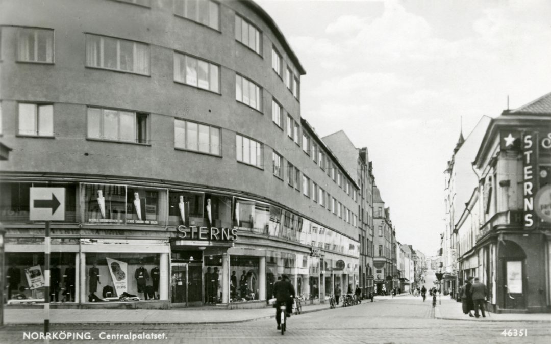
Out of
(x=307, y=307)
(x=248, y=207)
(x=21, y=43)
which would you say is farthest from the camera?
(x=307, y=307)

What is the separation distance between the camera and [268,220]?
1379 inches

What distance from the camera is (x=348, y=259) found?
67312mm

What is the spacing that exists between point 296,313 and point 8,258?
14.0m

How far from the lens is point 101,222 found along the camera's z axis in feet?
83.7

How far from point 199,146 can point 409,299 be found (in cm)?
4917

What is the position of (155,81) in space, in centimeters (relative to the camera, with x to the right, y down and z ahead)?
(-523, -395, 2723)

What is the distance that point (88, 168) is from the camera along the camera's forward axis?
25.3 meters

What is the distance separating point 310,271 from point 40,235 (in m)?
26.4

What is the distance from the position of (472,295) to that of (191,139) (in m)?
14.1

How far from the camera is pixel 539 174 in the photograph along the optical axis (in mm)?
26047

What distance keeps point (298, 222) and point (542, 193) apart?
19.9 meters

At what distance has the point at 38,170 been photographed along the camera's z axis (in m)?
24.2

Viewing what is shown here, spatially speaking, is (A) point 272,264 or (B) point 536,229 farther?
(A) point 272,264

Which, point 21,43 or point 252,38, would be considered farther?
point 252,38

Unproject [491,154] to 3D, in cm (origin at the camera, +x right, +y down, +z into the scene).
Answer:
(1056, -88, 3069)

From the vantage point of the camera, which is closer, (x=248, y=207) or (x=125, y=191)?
(x=125, y=191)

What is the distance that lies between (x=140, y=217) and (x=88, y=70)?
6.44 metres

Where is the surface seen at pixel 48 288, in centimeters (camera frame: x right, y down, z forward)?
(-449, 230, 1236)

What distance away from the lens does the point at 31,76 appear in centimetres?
2419

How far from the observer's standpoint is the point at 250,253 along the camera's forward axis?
3244cm

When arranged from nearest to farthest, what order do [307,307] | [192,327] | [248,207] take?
[192,327] < [248,207] < [307,307]

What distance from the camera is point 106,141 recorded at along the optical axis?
2591 centimetres
